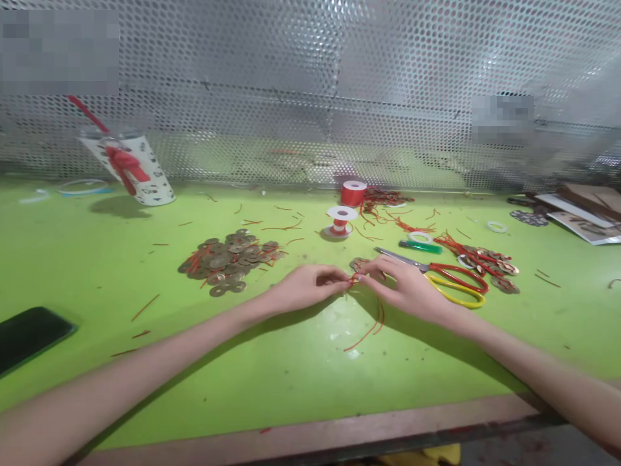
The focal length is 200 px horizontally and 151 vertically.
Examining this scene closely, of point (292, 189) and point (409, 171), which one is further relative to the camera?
point (409, 171)

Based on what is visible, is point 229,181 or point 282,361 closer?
point 282,361

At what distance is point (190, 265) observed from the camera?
0.36 m

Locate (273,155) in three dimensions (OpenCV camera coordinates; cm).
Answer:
(-11.3, -32.4, 66.1)

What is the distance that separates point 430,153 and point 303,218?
740 millimetres

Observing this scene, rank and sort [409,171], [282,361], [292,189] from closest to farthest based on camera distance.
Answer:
[282,361] < [292,189] < [409,171]

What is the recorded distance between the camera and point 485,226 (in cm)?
47.9

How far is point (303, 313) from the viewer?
28.6cm

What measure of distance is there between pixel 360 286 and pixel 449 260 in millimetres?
199

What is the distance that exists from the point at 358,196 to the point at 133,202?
51.5cm

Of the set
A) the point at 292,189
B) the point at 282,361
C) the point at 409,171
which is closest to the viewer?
the point at 282,361

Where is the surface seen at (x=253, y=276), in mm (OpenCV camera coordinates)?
(-88, 93, 339)

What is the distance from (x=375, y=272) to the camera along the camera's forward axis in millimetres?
291

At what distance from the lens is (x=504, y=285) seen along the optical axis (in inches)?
12.61

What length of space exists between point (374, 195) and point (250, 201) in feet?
1.12

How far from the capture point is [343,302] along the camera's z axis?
29.7cm

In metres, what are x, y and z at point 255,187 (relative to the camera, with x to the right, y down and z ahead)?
(-0.151, -0.169, 0.600)

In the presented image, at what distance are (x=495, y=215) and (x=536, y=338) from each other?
44.5 cm

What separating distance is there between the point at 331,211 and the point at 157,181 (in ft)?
1.22

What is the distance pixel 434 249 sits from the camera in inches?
15.52

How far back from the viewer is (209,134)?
1.995 ft

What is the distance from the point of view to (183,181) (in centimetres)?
60.3
